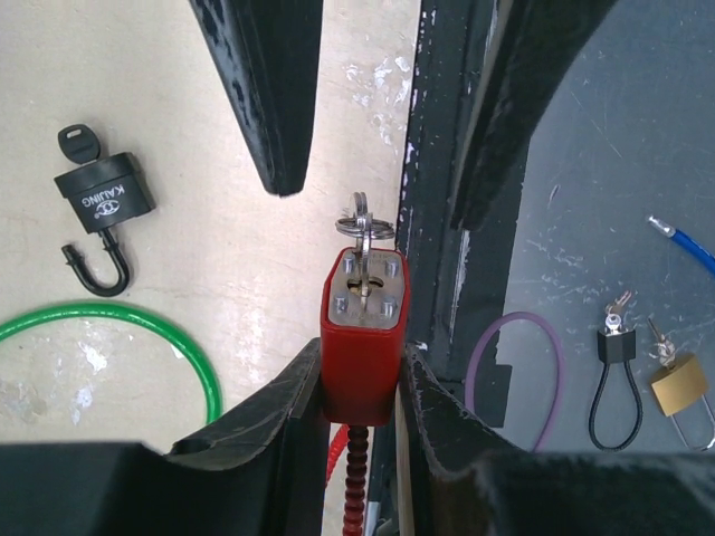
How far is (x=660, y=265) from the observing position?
18.11 inches

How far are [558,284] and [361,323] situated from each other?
400 mm

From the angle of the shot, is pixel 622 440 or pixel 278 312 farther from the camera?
pixel 622 440

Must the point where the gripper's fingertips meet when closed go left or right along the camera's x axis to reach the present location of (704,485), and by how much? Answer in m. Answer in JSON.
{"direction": "right", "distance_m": 0.021}

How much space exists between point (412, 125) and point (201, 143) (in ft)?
0.58

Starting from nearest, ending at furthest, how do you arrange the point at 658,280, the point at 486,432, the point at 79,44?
1. the point at 486,432
2. the point at 79,44
3. the point at 658,280

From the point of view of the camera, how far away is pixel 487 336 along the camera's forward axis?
456 millimetres

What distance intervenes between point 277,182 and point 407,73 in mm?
359

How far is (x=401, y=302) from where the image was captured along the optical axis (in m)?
0.11

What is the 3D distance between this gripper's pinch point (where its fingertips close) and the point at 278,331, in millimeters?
298

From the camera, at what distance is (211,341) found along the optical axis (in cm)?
43.1

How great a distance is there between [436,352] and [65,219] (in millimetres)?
336

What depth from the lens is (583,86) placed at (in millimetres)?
424

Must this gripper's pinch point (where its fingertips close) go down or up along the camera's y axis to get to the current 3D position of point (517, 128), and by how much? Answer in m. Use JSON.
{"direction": "up", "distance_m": 0.047}

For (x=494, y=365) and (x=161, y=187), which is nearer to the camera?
(x=161, y=187)

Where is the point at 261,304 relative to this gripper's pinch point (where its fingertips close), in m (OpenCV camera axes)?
(-0.086, 0.007, 0.282)

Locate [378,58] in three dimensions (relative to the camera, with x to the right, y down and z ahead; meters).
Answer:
(0.018, -0.178, 0.408)

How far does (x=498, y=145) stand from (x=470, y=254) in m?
0.37

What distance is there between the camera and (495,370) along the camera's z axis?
45.9 cm

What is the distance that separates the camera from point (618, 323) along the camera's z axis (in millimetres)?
456

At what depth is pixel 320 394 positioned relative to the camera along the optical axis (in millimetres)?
98

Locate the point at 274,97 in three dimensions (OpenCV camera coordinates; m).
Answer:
(-0.014, -0.028, 0.080)

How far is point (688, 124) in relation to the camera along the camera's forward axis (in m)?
0.44

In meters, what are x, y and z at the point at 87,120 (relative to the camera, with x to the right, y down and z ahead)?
(-0.212, -0.117, 0.392)

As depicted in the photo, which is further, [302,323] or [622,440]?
[622,440]

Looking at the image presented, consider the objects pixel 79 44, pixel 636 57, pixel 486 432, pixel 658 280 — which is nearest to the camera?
pixel 486 432

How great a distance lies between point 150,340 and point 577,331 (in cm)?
39.8
